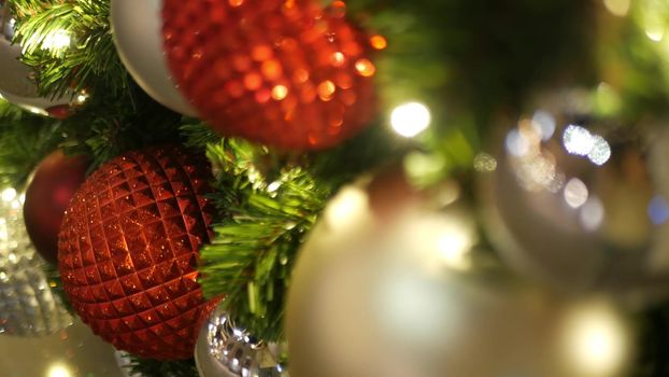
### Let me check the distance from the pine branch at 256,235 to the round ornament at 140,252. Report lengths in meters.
0.085

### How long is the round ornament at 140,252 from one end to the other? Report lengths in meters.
0.084

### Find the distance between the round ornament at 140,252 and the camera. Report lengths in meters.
0.517

